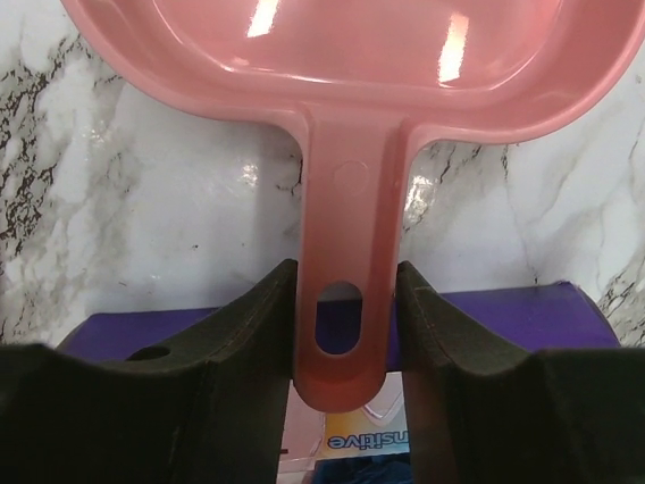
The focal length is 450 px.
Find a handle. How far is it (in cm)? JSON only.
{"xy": [357, 153], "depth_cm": 10.8}
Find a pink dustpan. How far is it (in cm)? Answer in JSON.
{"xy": [377, 47], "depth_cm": 12.8}
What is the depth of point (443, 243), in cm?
16.5
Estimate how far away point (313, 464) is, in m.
0.157
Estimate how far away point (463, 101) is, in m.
0.132
